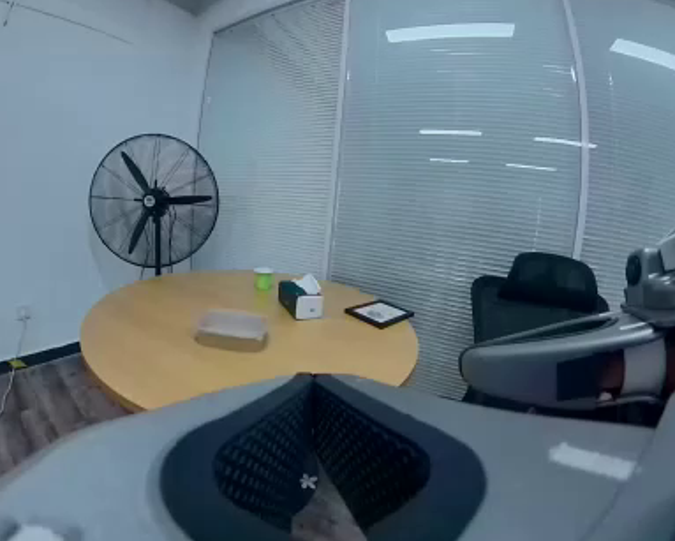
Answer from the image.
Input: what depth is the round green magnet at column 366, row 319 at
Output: Not visible
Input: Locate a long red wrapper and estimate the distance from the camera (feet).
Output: Can't see any long red wrapper
